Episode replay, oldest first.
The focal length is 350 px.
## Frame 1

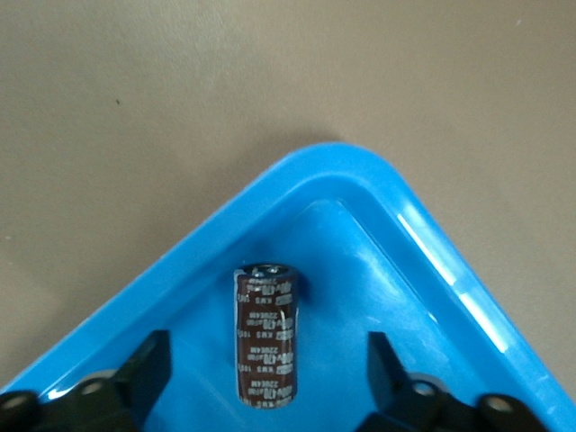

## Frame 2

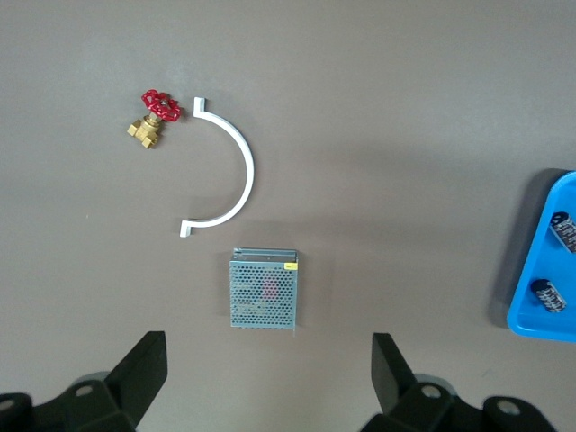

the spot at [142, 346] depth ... 13.3 cm.
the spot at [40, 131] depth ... 49.3 cm.
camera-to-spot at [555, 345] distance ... 58.7 cm.
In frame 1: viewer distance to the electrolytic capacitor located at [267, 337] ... 15.3 cm.
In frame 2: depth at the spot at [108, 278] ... 55.5 cm.
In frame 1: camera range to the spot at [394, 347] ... 18.0 cm.
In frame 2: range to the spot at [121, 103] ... 48.3 cm.
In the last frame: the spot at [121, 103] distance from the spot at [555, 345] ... 78.7 cm.
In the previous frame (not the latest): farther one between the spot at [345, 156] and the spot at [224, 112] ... The spot at [224, 112].
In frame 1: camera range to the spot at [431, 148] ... 17.0 cm.
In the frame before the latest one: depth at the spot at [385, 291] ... 17.7 cm.
